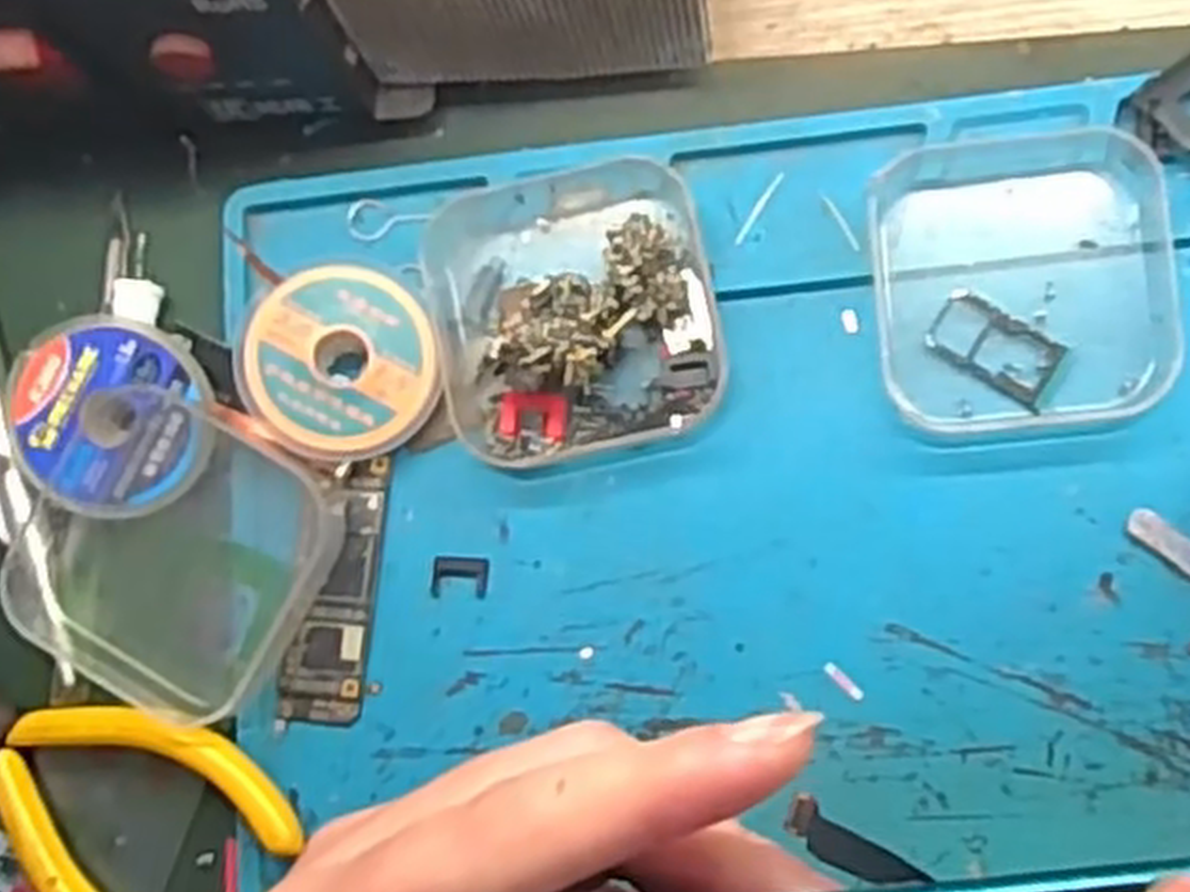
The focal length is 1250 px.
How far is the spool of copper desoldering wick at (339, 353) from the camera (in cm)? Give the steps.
Endpoints: (236, 365), (440, 365)
True size: about 4.7 cm
Size in pixels = 440 - 236 = 204 px
Distance from the camera = focal length * true size / size in pixels = 1250 * 4.7 / 204 = 28.8 cm
